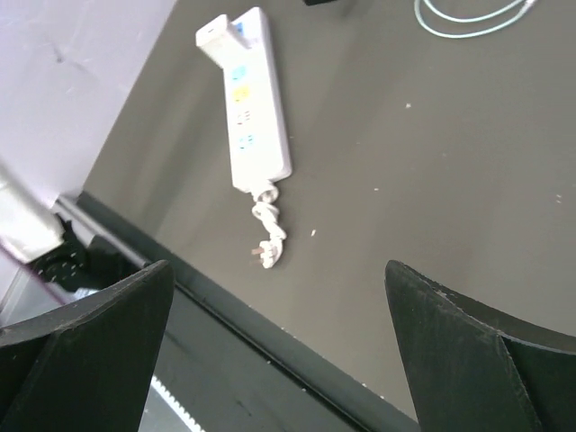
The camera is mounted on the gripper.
Depth-wise, pixel <274, 418> or pixel <89, 22>: which comes first?

pixel <274, 418>

What's the camera's distance to pixel <485, 251>? Report lengths in cm. Leave out the unit.

33.1

Let me know the depth of pixel <260, 262>. Report lengths in cm. Leave out the unit.

45.6

Does pixel <62, 72> or pixel <509, 130> sit farther from the camera?

pixel <62, 72>

Can you estimate how far pixel <509, 130> is from pixel <274, 418>? Report lengths in cm. Leave out the unit.

39.0

